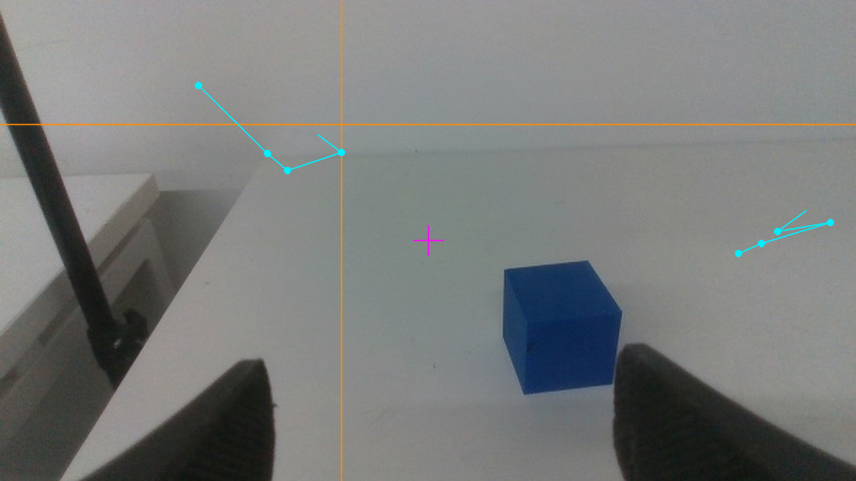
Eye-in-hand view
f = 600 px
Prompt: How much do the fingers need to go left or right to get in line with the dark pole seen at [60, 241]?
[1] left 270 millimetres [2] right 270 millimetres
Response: [1] left 270 millimetres

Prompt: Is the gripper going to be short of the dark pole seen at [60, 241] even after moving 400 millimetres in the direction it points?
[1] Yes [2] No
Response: [2] No

